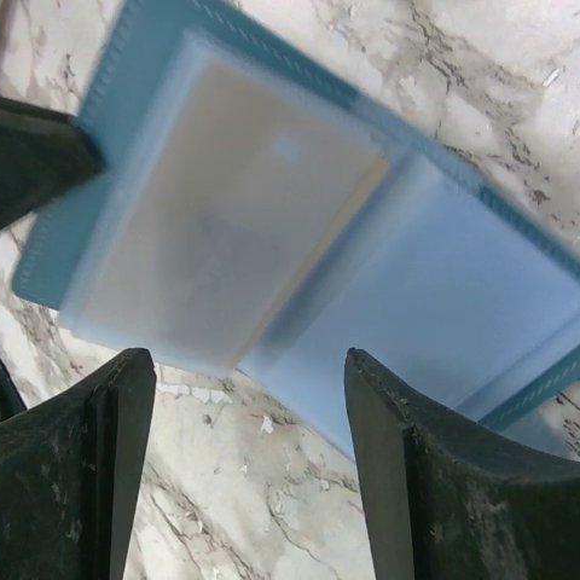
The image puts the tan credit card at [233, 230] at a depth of 5.5 inches.
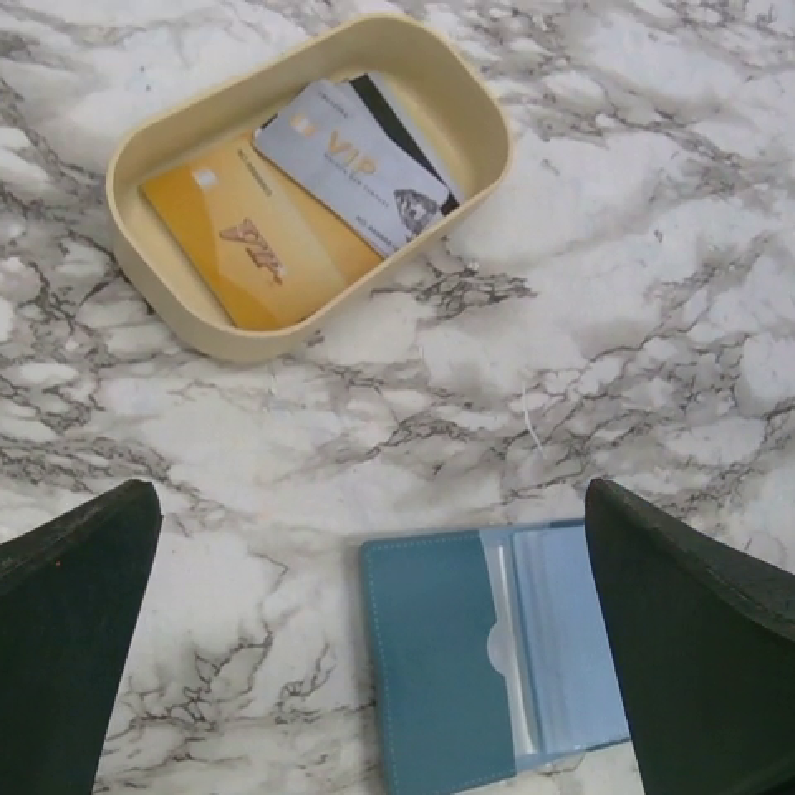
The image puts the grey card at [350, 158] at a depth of 13.5 inches.
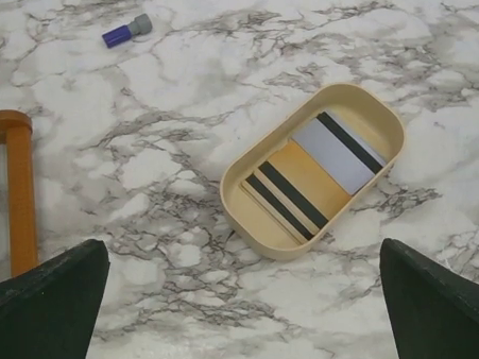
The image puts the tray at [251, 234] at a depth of 15.6 inches.
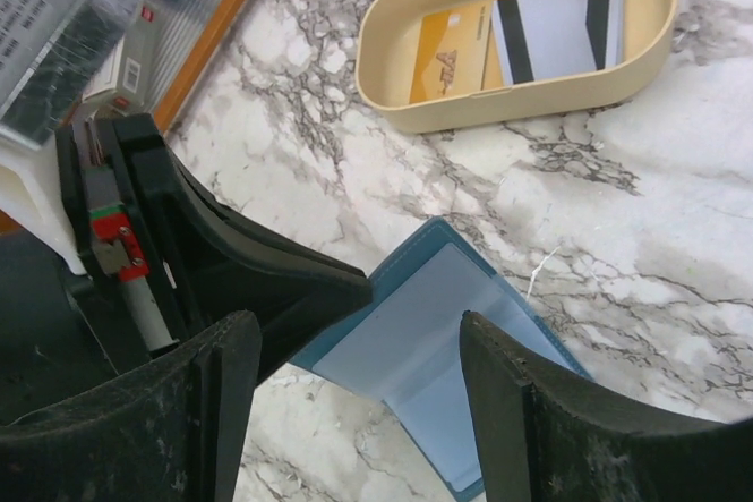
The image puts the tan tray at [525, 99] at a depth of 11.4 inches.
